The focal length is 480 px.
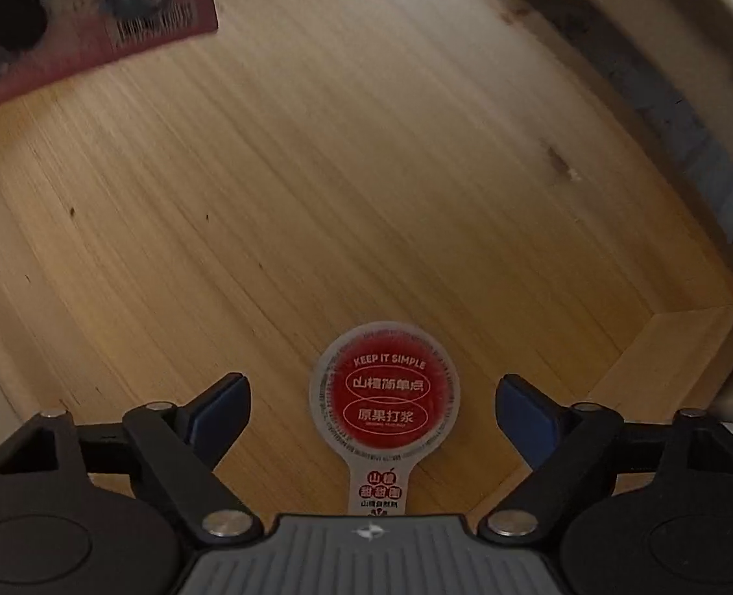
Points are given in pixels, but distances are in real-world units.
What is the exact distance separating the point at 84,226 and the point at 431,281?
16.3cm

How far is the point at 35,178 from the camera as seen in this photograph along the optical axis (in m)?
0.199

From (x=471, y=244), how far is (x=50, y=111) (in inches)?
8.91

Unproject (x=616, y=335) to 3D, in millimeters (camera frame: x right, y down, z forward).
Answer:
(119, 20, 210)

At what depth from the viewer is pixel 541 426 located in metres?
0.104

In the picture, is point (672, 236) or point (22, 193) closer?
point (672, 236)

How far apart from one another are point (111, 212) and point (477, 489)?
209 mm

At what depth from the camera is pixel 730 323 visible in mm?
151

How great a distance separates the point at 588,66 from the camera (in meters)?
0.157

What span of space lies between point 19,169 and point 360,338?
0.196m

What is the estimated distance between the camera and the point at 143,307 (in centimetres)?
19.8

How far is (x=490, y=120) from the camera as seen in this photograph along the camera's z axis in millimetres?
212

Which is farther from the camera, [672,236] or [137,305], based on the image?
[137,305]

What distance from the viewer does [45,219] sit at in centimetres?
19.8

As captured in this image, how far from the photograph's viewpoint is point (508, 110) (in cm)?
20.8

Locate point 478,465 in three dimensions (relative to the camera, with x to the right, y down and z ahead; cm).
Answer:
(4.9, 7.5, 20.2)

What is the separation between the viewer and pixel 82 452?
7.4 cm

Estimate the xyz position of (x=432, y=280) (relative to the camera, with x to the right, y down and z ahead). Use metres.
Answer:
(0.029, -0.007, 0.207)

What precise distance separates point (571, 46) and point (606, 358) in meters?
0.141

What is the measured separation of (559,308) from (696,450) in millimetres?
141
